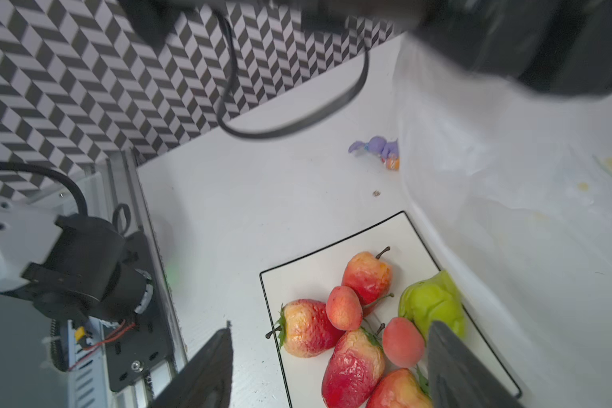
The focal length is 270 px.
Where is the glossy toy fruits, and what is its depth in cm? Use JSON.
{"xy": [305, 327], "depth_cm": 27.6}
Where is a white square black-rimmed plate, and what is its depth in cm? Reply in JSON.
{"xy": [296, 283], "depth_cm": 35.2}
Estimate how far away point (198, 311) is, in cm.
34.6
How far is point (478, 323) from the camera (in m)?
0.30
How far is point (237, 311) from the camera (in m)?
0.34
